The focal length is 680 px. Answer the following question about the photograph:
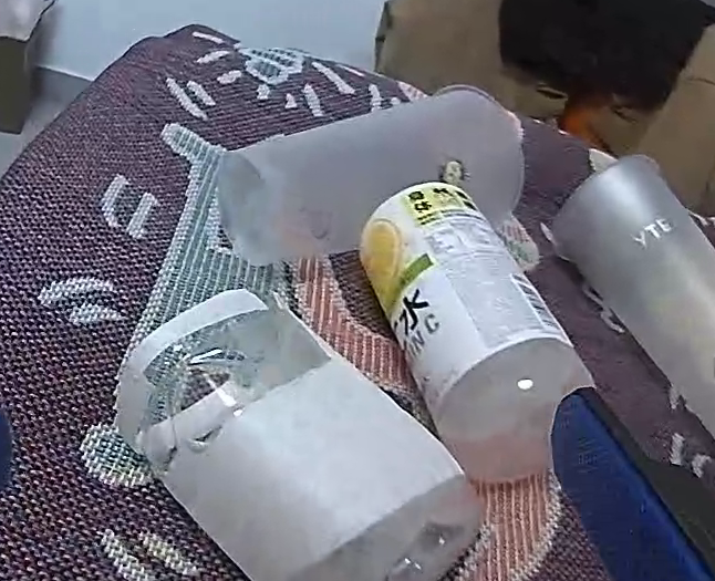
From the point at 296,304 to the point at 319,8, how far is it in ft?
4.89

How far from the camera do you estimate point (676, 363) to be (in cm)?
36.0

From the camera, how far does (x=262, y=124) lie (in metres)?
0.40

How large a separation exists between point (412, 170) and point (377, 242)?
0.05m

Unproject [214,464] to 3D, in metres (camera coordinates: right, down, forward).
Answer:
(-0.038, 0.048, 0.180)

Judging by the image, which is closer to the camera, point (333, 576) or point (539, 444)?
point (333, 576)

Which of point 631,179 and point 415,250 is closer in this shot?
point 415,250

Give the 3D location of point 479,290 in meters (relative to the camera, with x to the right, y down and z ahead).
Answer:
(0.049, 0.000, 0.268)

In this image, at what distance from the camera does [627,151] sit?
91.0cm

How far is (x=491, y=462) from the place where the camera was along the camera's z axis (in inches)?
10.33

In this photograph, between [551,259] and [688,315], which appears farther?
[551,259]

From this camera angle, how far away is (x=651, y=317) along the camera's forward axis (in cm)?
37.2

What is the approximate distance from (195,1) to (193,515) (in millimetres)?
1654

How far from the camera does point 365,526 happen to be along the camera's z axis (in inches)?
6.64

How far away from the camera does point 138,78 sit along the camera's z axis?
0.38 metres

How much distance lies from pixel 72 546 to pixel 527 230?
1.164 ft

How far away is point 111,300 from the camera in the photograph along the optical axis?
0.865 feet
